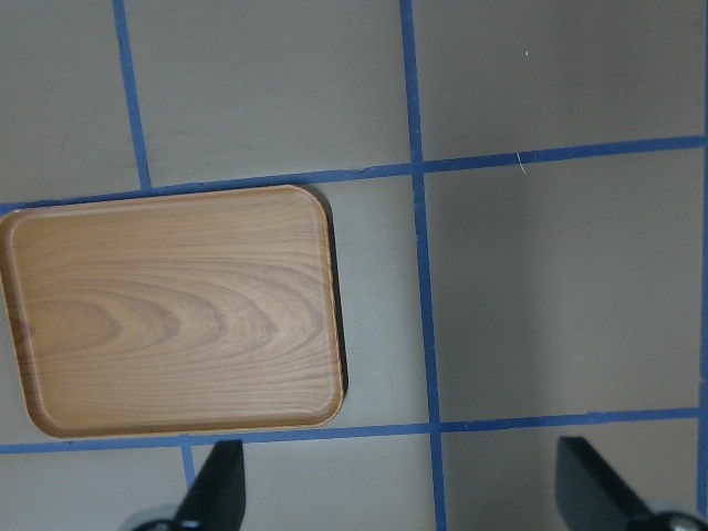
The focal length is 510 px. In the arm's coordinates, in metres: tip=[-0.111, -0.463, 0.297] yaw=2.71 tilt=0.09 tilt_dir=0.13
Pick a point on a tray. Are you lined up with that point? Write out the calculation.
Tray: at (175, 314)
Where the gripper would land: (397, 279)
Gap right in the image ~ -0.207 m
Gap up in the image ~ -0.034 m
Image right, in the arm's axes = (cos(yaw), sin(yaw)) = (cos(2.71), sin(2.71)) = (-0.908, 0.418)
Image up, in the arm's axes = (-sin(yaw), cos(yaw)) = (-0.418, -0.908)
Move = gap right * image right + gap up * image up = -0.207 * (-0.908, 0.418) + (-0.034) * (-0.418, -0.908) = (0.202, -0.056) m
Goal = tip + move = (-0.111, -0.463) + (0.202, -0.056) = (0.091, -0.519) m
Length of the move = sqrt(0.202**2 + (-0.056)**2) = 0.210 m
Lined up (within 0.02 m)? 0.210 >= 0.02, so no
